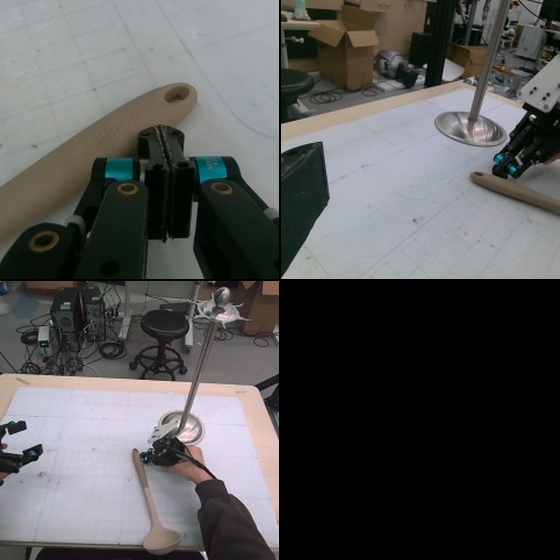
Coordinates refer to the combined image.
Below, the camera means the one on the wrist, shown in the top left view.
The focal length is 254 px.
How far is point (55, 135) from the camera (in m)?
0.12
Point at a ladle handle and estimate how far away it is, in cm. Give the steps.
Location: (59, 169)
Edges: (29, 167), (57, 208)
Size in pixels = √((57 − 29)² + (208 − 167)²) = 50 px
True size ≈ 1.6 cm
Distance = focal length × true size ÷ size in pixels = 254 × 1.6 ÷ 50 = 8.1 cm
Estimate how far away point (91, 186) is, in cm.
7.0
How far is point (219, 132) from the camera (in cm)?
11.9
